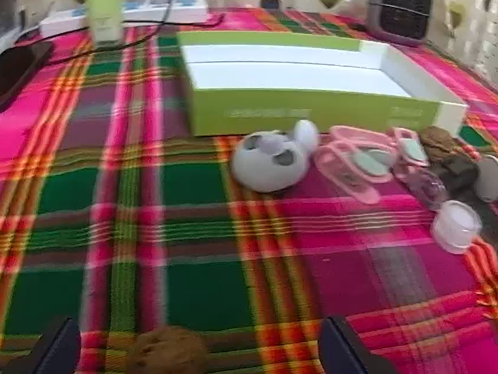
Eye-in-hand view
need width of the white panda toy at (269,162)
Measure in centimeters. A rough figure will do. 3 cm, roughly.
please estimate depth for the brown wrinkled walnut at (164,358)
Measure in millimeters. About 120 mm from the camera.
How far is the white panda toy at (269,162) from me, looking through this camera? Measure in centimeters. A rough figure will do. I'd estimate 20 cm.
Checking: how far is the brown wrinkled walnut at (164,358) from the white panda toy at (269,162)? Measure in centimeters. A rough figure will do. It's about 12 cm.
